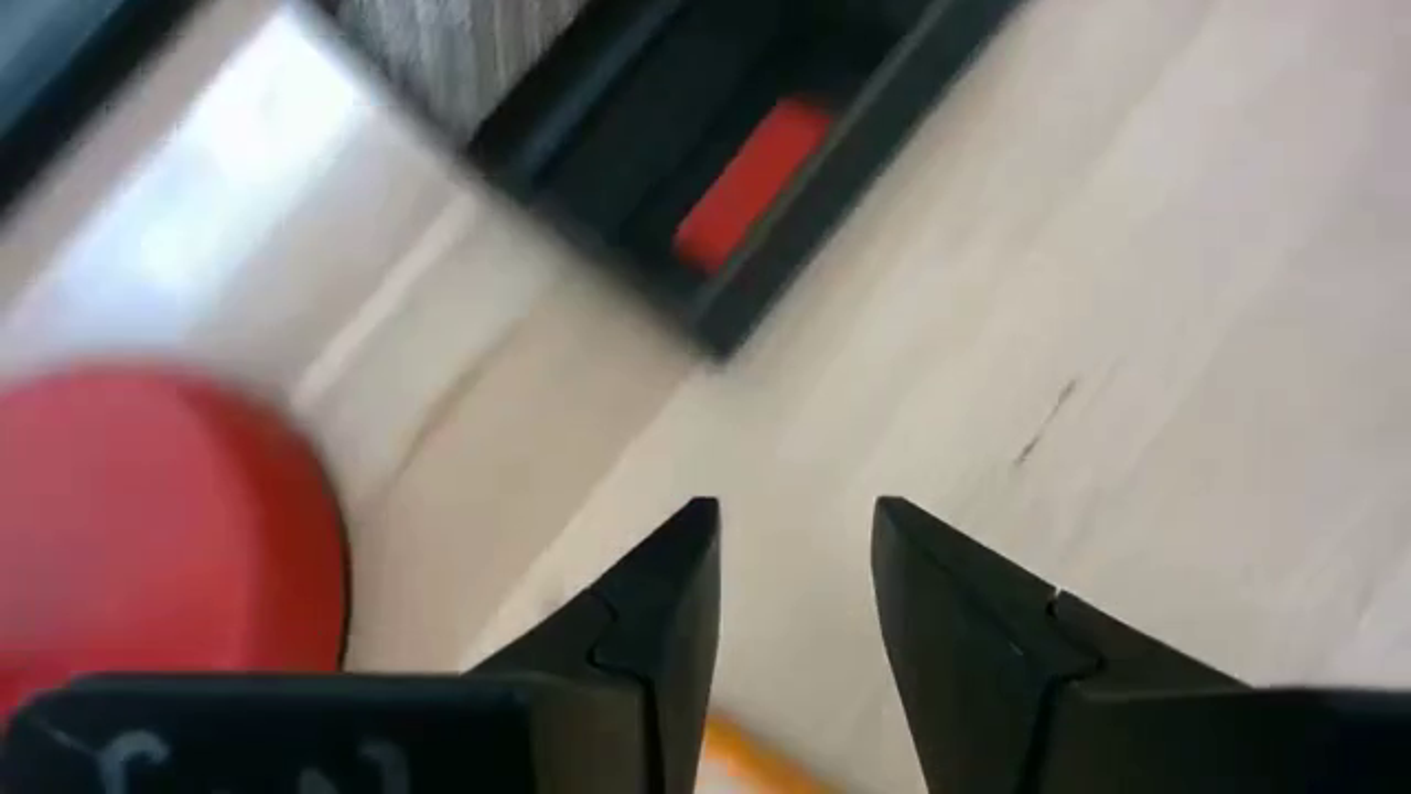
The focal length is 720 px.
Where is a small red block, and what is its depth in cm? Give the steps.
Position in the image: (750, 181)
Opposite edges: (685, 262), (813, 104)
Size in the image = √((813 − 685)² + (262 − 104)²) = 203 px
Actual size ≈ 5.3 cm
Depth = focal length × actual size ÷ size in the image = 720 × 5.3 ÷ 203 = 18.8 cm
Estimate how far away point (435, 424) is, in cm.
19.4
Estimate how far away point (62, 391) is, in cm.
18.6
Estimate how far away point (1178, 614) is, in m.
0.146
